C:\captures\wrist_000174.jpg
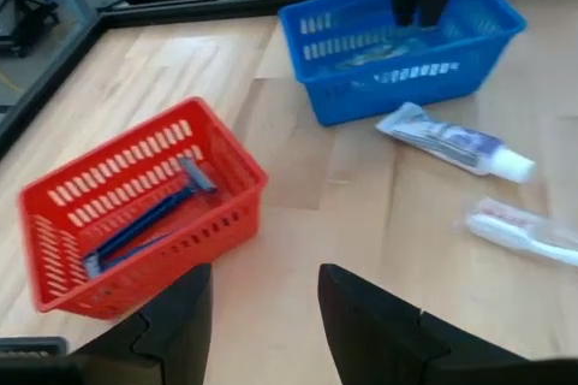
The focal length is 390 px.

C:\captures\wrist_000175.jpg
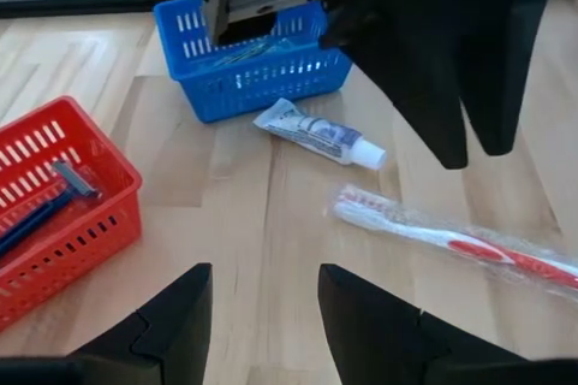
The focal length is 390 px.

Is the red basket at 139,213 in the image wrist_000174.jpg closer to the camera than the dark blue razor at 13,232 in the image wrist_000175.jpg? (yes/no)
No

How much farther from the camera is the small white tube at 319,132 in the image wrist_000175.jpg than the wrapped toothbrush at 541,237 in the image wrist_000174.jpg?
59mm

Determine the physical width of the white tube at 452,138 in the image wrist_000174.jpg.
24mm

